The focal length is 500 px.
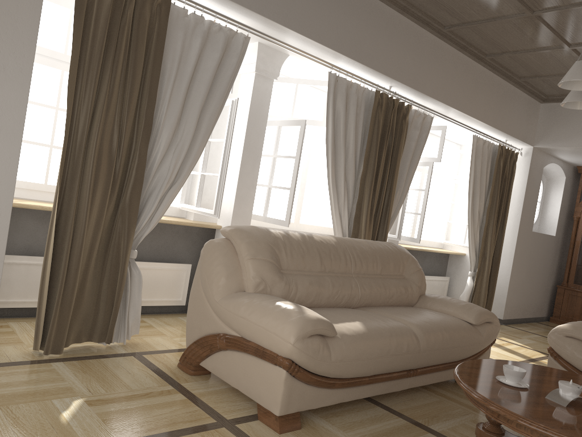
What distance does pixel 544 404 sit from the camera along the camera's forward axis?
220 cm

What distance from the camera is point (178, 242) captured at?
424cm

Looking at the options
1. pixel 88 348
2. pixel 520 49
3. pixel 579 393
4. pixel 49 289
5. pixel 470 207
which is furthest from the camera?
pixel 470 207

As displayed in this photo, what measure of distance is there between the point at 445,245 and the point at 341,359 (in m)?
5.05

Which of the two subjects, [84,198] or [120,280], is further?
[120,280]

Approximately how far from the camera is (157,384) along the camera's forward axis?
2704 mm

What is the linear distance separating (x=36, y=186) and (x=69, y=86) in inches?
43.4

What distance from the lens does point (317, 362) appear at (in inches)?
95.2

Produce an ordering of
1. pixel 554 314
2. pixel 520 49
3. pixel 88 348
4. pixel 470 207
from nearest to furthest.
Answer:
pixel 88 348 → pixel 520 49 → pixel 470 207 → pixel 554 314

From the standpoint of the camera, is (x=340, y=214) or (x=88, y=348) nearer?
(x=88, y=348)

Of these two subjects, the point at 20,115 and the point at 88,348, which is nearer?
the point at 20,115

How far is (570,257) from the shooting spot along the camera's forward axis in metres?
7.27

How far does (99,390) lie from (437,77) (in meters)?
3.99

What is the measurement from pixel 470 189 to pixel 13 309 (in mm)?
4775

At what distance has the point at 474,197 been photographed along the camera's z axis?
5.99 meters

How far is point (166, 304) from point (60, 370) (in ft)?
4.75

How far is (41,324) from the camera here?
9.37 feet

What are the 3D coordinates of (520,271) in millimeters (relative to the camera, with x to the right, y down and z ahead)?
(3016, 691, 6629)

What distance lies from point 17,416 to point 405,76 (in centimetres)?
387

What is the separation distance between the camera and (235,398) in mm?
2700

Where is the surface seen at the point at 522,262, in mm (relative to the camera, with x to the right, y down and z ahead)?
(3052, 580, 6641)

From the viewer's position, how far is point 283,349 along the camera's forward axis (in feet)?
7.73

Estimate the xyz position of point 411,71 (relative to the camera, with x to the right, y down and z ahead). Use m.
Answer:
(1.09, -1.33, 4.57)
